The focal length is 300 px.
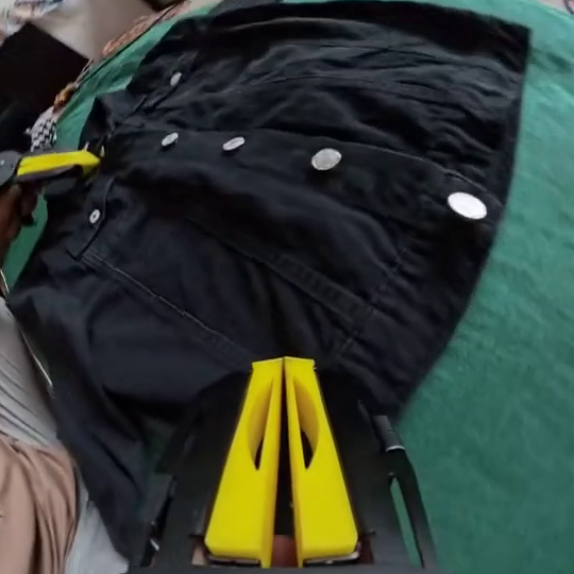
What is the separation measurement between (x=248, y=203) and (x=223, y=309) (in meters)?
0.094

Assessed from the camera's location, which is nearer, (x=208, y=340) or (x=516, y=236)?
(x=516, y=236)

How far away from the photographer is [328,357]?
0.190m

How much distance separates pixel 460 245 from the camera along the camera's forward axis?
0.176m

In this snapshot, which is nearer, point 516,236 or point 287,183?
point 516,236

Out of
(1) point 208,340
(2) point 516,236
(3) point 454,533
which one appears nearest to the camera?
(3) point 454,533

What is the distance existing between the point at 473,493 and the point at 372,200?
0.213 m

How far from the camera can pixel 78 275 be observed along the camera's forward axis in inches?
14.76

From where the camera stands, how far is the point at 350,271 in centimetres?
20.3

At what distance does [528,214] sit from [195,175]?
30.0 centimetres

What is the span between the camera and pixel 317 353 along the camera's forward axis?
7.66 inches

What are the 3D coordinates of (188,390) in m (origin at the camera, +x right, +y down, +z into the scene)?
(-0.085, 0.085, 0.235)

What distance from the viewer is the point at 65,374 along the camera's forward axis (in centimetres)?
31.2

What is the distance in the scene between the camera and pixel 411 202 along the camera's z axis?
0.651ft

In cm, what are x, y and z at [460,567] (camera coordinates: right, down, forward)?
(12.1, 17.6, 11.6)

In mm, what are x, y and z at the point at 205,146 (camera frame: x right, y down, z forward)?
(-89, -162, 321)

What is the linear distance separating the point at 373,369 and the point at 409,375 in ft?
0.077

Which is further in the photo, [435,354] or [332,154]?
[332,154]

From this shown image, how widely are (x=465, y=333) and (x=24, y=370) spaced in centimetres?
77.5

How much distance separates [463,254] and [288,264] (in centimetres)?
12.3

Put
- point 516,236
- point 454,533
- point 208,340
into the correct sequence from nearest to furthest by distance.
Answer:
point 454,533 < point 516,236 < point 208,340

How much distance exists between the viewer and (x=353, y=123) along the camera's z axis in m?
0.242

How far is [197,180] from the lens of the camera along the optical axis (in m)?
0.301
